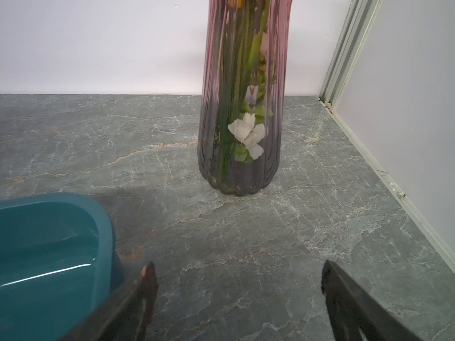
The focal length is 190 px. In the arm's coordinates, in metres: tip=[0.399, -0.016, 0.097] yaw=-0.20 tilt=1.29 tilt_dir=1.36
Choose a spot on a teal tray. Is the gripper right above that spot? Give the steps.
Teal tray: pixel (40, 256)
Spot straight below the gripper: (235, 316)
Error right in the picture ≈ -0.149 m
Error up in the picture ≈ 0.026 m
Picture right, in the arm's axes = (cos(yaw), sin(yaw)) = (cos(-0.20), sin(-0.20)) = (0.980, -0.199)
Picture up, in the arm's axes = (-sin(yaw), cos(yaw)) = (0.199, 0.980)
Move = error right × picture right + error up × picture up = -0.149 × (0.980, -0.199) + 0.026 × (0.199, 0.980) = (-0.141, 0.055) m
Goal = tip + move = (0.399, -0.016) + (-0.141, 0.055) = (0.258, 0.039) m
Distance to move = √((-0.141)² + 0.055²) = 0.151 m
Lined up (within 0.02 m)? 0.151 ≥ 0.02, so no
